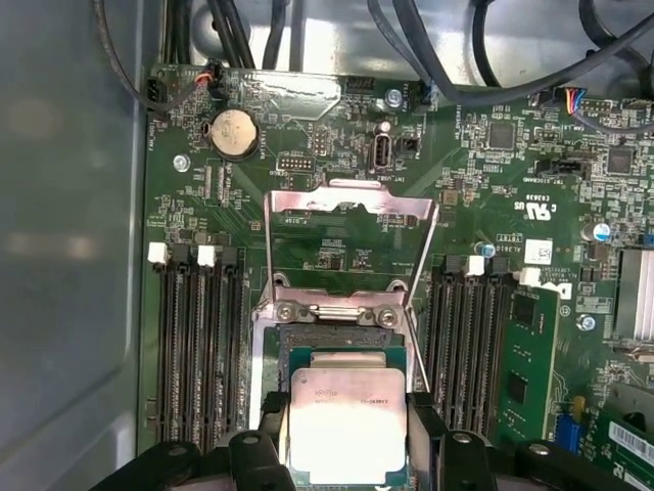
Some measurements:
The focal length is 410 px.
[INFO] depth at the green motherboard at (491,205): 0.19m
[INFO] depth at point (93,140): 0.14m
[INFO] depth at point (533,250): 0.19m
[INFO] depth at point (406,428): 0.15m
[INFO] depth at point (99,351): 0.16m
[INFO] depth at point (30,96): 0.11m
